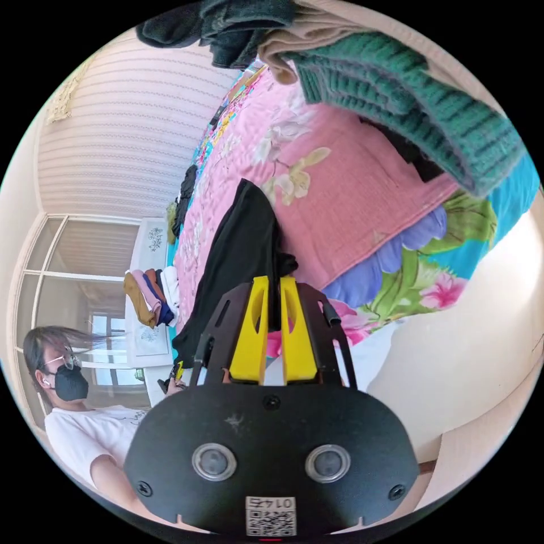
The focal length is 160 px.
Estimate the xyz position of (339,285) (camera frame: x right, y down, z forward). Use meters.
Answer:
(0.074, 0.008, 0.168)

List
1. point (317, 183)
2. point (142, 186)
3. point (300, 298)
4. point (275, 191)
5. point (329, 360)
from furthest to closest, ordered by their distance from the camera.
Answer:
point (142, 186) → point (275, 191) → point (317, 183) → point (300, 298) → point (329, 360)

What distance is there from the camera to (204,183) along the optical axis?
0.625 meters

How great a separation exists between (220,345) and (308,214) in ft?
0.557

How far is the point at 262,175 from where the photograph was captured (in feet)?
0.896

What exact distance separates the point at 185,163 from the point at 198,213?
64.56 inches

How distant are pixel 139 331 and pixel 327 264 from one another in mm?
1997

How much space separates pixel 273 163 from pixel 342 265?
0.226 m

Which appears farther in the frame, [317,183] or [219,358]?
[317,183]

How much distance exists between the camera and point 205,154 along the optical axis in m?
0.839

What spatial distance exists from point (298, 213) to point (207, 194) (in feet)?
1.854

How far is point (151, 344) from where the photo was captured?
1.332 meters

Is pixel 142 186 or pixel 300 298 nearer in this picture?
pixel 300 298

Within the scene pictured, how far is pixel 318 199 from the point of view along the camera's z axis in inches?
6.59

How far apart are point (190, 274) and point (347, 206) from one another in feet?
2.607

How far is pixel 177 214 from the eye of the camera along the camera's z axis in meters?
1.258

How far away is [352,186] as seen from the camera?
5.27 inches

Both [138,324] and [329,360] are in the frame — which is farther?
[138,324]

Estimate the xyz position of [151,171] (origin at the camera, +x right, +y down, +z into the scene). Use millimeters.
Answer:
(-1593, -1382, 1423)

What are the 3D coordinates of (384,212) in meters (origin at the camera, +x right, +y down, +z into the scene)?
(0.099, -0.059, 0.114)

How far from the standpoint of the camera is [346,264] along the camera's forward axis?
0.149 meters

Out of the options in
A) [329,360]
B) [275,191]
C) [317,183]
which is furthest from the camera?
[275,191]

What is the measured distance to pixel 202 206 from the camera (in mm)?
638
